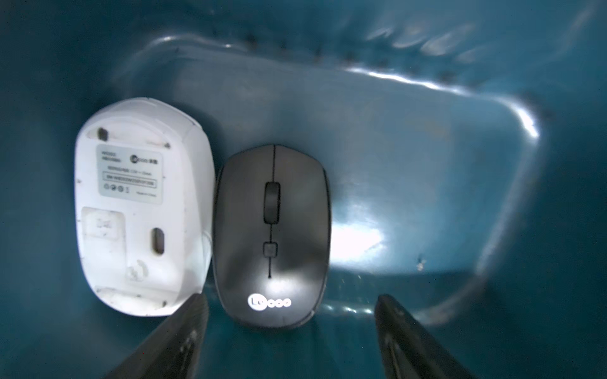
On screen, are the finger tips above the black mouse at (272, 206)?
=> No.
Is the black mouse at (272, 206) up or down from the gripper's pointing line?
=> In the end effector's frame, the vertical direction toward the black mouse at (272, 206) is up.
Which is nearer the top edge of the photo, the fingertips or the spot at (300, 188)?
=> The spot at (300, 188) is nearer the top of the photo than the fingertips.
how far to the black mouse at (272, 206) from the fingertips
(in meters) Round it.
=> About 0.04 m from the black mouse at (272, 206).
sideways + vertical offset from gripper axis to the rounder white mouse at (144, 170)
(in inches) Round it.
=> It's 2 in to the left and 2 in up in the gripper's frame.
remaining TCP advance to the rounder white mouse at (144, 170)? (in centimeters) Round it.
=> 1 cm or so.
